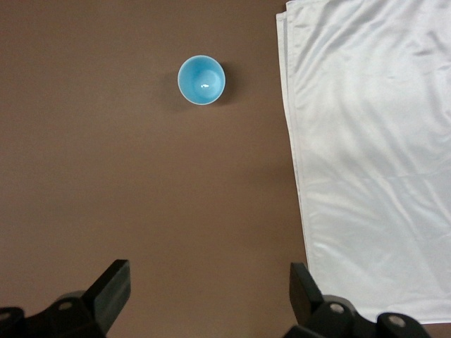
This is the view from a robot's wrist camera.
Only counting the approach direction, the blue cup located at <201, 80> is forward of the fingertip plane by 37 centimeters.
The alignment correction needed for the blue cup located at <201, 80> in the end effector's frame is 4 centimeters to the left and 20 centimeters up.
